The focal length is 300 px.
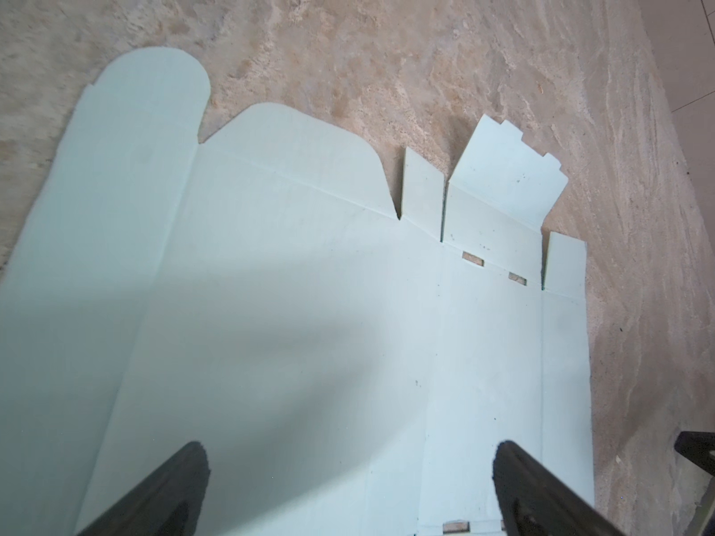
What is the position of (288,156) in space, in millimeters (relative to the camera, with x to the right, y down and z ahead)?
(-35, -52, 152)

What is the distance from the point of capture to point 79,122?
113 millimetres

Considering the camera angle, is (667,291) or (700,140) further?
(700,140)

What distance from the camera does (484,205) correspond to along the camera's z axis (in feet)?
0.718

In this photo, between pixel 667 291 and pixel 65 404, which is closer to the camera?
pixel 65 404

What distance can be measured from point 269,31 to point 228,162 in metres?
0.075

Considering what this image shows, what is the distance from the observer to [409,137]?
0.642 feet

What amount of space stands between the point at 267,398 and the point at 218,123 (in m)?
0.117

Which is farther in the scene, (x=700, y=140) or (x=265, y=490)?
(x=700, y=140)

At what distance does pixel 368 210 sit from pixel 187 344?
10.7 centimetres

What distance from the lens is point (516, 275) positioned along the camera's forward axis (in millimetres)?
222

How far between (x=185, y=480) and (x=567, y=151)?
1.167 ft

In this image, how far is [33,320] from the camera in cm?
9.6

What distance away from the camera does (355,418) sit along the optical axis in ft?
0.468

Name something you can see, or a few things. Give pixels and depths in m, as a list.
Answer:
- blank (307, 301): 0.142 m

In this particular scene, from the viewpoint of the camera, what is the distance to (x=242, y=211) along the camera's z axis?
0.446ft

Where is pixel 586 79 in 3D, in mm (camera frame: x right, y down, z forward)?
(241, -185, 334)

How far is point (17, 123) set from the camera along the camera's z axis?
105mm
